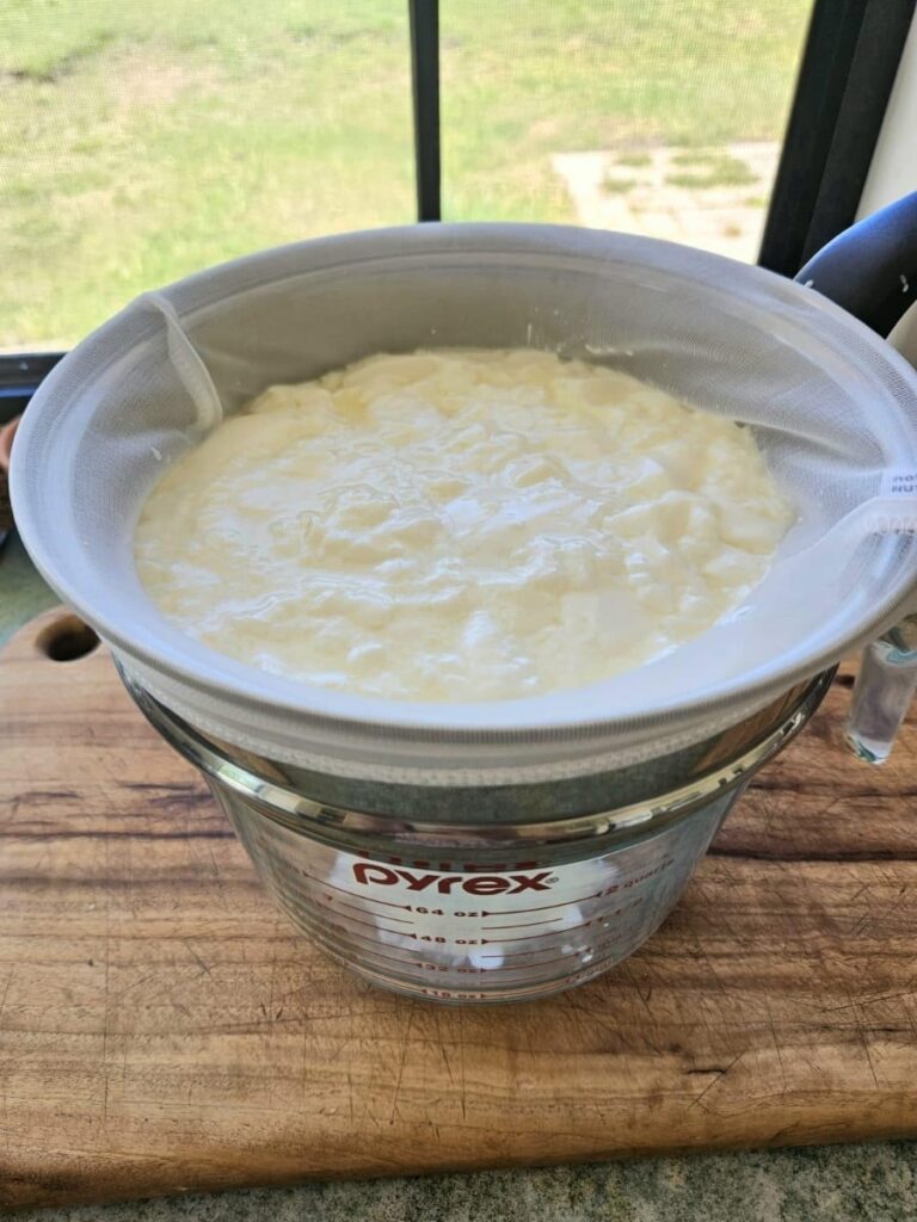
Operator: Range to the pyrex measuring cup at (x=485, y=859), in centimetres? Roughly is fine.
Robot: approx. 52 centimetres
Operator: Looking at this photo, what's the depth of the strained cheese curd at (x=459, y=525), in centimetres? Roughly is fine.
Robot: approx. 60 centimetres
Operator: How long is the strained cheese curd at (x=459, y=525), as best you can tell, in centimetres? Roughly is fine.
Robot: approx. 23 centimetres
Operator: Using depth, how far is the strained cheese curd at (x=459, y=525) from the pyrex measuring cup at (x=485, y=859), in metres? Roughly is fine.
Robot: approx. 0.13 metres
